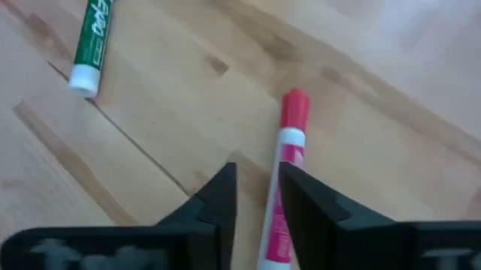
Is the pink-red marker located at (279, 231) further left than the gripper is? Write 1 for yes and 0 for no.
0

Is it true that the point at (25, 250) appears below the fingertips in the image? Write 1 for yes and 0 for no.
1.

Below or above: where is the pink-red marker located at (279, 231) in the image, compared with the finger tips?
The pink-red marker located at (279, 231) appears below the finger tips in the image.

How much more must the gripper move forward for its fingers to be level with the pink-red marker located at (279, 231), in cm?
1.1cm in the pointing direction.

